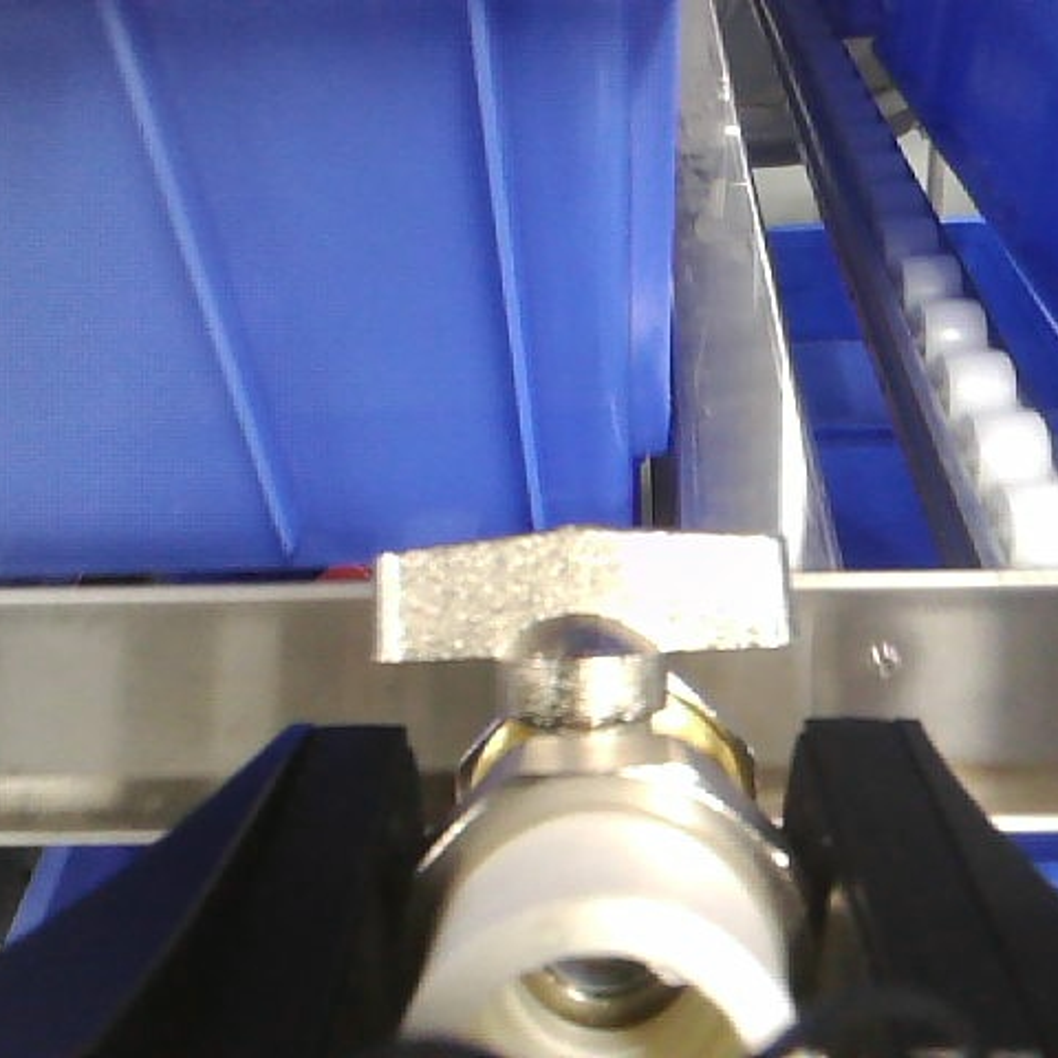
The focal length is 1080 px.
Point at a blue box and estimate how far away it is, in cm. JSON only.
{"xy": [234, 287], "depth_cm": 24.5}
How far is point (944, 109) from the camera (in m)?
0.475
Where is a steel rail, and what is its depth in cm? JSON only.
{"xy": [1050, 686], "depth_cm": 26.5}
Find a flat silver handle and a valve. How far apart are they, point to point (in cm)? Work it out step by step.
Flat silver handle: pixel (578, 600), depth ≈ 12.3 cm
Valve: pixel (600, 891), depth ≈ 8.9 cm
Gap in the image plane ≈ 2.0 cm
Depth gap = 12.3 - 8.9 = 3.4 cm
Straight-line distance = sqrt(gap in the image plane^2 + depth gap^2) = sqrt(2.0^2 + 3.4^2) = 3.9 cm
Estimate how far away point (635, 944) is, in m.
0.086
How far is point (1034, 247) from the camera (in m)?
0.377
